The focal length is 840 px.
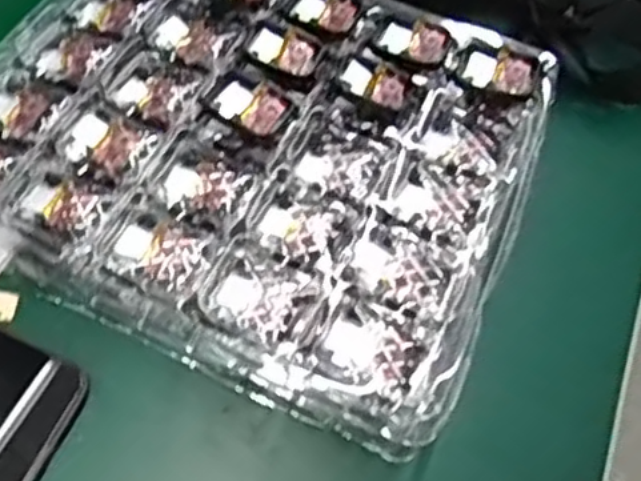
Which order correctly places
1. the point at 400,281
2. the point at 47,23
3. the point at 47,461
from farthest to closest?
the point at 47,23 > the point at 400,281 > the point at 47,461

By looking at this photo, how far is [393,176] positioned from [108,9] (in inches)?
7.99

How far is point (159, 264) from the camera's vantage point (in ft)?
1.260

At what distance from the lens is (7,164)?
404mm

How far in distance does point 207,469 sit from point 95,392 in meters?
0.062

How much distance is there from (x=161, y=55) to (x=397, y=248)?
177 millimetres

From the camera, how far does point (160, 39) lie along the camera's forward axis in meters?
0.490

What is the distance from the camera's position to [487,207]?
0.451 metres

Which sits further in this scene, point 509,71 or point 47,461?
point 509,71

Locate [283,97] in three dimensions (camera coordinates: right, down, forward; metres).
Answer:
(-0.021, -0.076, 0.452)

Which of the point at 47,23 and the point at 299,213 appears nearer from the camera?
the point at 299,213

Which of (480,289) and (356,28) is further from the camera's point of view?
(356,28)

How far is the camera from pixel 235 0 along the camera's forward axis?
50.2 centimetres

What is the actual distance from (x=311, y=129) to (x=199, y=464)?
0.631 feet

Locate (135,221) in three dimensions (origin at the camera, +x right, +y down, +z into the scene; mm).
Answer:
(-92, -9, 407)

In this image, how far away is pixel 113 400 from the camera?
373 millimetres

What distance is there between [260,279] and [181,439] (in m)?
0.081

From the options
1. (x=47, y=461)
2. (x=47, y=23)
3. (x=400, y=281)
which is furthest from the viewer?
(x=47, y=23)

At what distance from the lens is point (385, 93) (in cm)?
47.1

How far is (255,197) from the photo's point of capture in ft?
1.394

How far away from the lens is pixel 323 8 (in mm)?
506

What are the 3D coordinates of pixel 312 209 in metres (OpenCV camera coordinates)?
(-0.005, -0.015, 0.420)

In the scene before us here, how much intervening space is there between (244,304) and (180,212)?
0.059 meters
